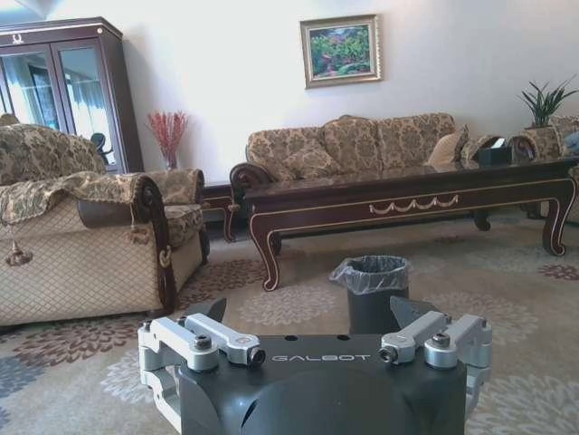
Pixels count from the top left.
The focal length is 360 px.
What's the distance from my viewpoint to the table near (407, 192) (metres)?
1.77 m
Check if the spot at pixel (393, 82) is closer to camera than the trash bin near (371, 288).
no
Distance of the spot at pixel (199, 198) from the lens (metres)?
2.39 m
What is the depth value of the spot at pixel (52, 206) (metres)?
1.38 m
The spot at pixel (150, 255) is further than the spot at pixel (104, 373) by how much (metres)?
0.37 m
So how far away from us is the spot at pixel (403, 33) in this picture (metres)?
3.59 m
